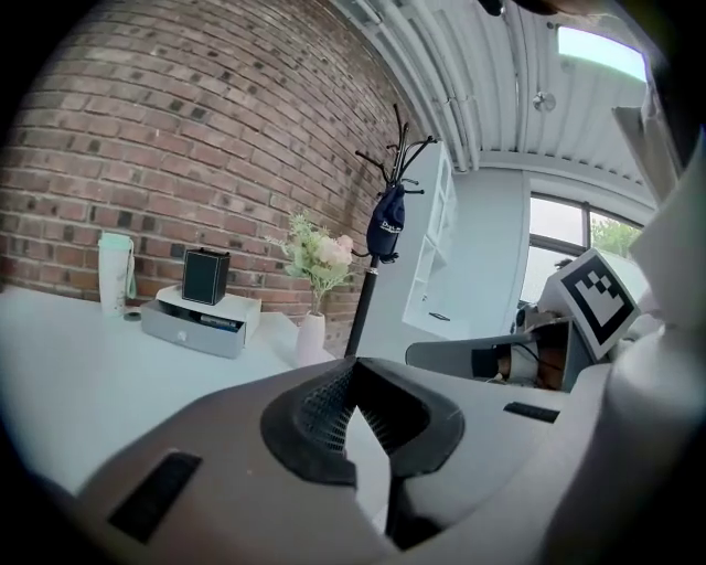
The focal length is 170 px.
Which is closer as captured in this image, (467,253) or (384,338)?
(384,338)

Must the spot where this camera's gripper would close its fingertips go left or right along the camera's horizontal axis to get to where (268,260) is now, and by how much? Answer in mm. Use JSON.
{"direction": "left", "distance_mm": 330}

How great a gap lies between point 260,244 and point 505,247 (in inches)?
92.47

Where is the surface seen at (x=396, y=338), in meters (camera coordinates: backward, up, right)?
(-0.916, -0.335, 0.241)

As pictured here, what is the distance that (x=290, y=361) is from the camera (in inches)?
13.88

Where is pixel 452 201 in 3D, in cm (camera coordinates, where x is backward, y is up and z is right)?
(-138.3, 76.0, 94.4)

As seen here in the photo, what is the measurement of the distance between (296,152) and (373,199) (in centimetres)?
54.8

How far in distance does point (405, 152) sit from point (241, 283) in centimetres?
90.6

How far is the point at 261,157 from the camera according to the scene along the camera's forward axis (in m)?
0.45

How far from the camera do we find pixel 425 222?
2.882 feet

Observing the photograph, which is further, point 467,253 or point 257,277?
point 467,253

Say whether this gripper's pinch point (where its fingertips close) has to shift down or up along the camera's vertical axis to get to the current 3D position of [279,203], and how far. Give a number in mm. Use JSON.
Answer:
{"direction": "up", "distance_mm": 338}

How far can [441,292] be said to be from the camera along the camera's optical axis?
5.705 feet

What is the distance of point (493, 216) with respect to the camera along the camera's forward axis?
159.5 cm

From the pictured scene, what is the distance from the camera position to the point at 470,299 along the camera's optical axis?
1657 millimetres

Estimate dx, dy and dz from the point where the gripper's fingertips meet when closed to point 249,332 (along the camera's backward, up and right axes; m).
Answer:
(-0.255, -0.077, -0.268)

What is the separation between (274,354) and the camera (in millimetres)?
356

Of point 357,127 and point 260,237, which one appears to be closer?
point 260,237

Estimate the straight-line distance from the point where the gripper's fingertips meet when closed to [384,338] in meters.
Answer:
0.92

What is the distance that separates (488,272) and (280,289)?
2058mm

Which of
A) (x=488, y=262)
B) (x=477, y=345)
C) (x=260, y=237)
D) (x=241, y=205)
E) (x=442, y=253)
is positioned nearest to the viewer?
(x=477, y=345)

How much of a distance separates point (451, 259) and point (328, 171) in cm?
163.7

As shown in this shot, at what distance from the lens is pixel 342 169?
2.390 ft

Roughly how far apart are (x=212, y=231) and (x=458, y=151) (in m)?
2.30

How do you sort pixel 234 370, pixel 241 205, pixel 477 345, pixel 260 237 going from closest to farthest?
pixel 477 345 → pixel 234 370 → pixel 241 205 → pixel 260 237

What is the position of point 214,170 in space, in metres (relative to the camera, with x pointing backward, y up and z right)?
(-0.360, 0.332, -0.423)

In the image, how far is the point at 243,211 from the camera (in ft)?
1.54
